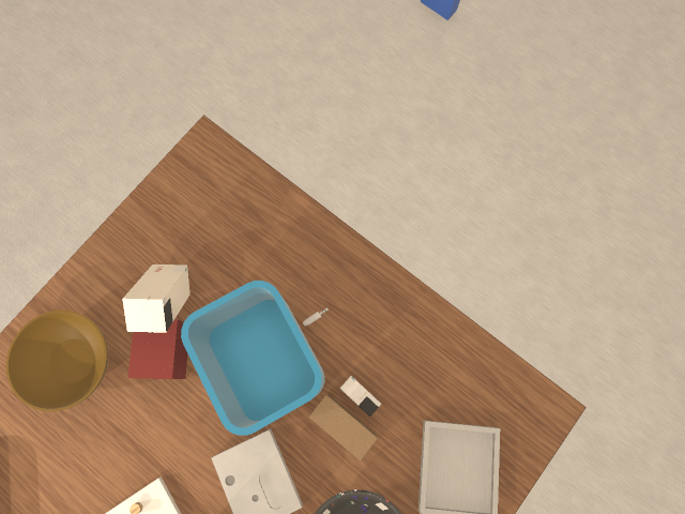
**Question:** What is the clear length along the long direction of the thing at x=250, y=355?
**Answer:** ~14.4 centimeters

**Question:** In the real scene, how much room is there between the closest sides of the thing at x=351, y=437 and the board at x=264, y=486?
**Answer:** ~5.8 centimeters

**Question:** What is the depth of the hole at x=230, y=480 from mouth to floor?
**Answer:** ~0.9 centimeters

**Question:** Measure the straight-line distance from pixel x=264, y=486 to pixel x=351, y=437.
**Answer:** ~14.0 centimeters

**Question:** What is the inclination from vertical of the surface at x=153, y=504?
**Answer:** ~90 deg

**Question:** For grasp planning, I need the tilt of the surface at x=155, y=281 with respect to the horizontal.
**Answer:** ~55 deg

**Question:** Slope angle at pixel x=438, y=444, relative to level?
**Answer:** ~0 deg

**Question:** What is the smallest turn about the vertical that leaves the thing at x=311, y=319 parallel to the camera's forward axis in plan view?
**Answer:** ~56 deg

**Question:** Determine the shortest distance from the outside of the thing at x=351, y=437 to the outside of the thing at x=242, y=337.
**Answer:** ~0.8 centimeters

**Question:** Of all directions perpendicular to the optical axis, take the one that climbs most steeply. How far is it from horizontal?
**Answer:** ~13 deg

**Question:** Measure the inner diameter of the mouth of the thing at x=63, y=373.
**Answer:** ~12.5 centimeters

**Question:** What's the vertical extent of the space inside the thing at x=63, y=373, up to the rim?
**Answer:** ~4.2 centimeters

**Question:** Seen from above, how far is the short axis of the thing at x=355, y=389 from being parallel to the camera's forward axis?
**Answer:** ~42 deg

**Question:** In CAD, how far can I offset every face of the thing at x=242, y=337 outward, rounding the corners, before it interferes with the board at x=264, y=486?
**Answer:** ~0.7 centimeters

